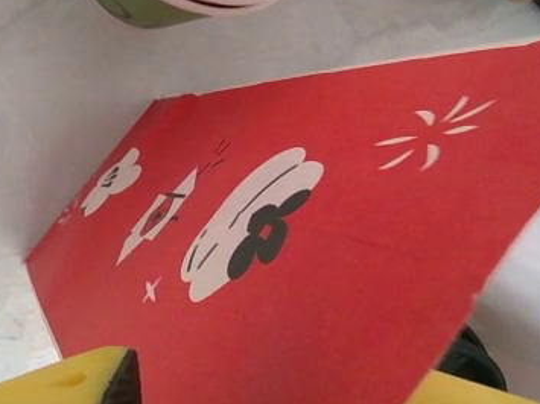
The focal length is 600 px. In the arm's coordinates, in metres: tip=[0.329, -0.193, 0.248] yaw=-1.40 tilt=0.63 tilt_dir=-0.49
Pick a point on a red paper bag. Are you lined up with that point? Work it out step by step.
Red paper bag: pixel (291, 240)
Where the gripper would land, going straight down: (229, 378)
Gap right in the image ≈ 0.020 m
Gap up in the image ≈ 0.019 m
Image right, in the arm's axes = (cos(yaw), sin(yaw)) = (cos(-1.40), sin(-1.40)) = (0.170, -0.985)
Image up, in the arm's axes = (-sin(yaw), cos(yaw)) = (0.985, 0.170)
Move = gap right × image right + gap up × image up = 0.020 × (0.170, -0.985) + 0.019 × (0.985, 0.170) = (0.022, -0.016) m
New position = tip + move = (0.329, -0.193) + (0.022, -0.016) = (0.351, -0.209) m
Length of the move = √(0.022² + (-0.016)²) = 0.027 m
Lined up (within 0.02 m)? 0.027 ≥ 0.02, so no
